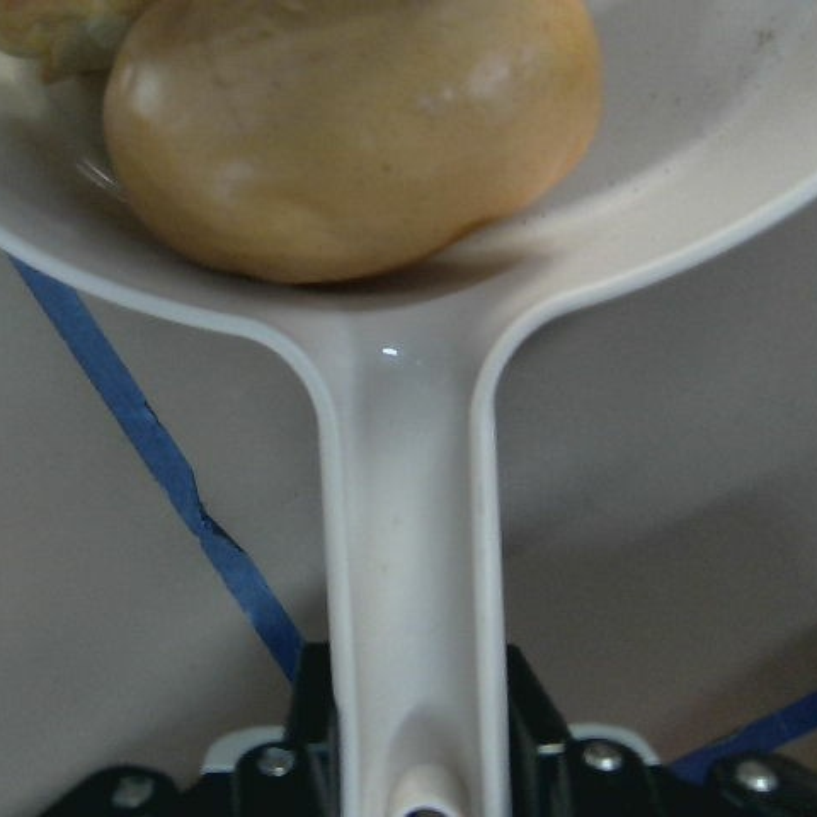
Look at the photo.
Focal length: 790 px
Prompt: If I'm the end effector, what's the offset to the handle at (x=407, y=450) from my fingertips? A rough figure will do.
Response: The move is 0 centimeters to the left, 5 centimeters up and 1 centimeter back.

